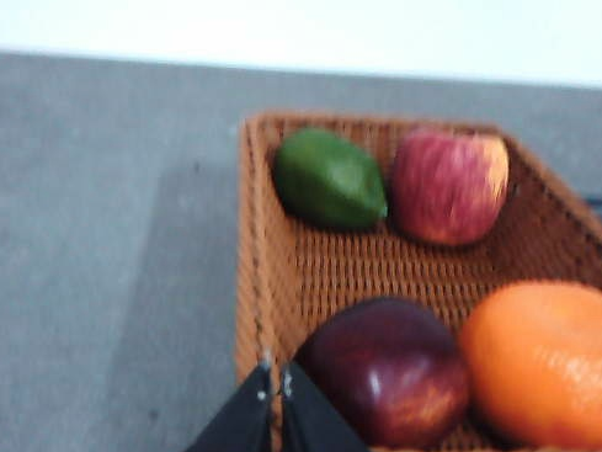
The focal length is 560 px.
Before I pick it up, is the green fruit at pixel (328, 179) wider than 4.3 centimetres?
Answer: Yes.
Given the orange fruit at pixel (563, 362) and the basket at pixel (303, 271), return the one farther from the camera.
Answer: The more distant is the basket.
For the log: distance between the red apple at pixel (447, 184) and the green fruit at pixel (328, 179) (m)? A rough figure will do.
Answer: About 0.07 metres.
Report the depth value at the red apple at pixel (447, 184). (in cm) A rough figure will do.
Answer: It's roughly 33 centimetres from the lens.
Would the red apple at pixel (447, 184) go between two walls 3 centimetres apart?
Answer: No.
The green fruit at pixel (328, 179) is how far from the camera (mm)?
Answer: It's 345 millimetres away.
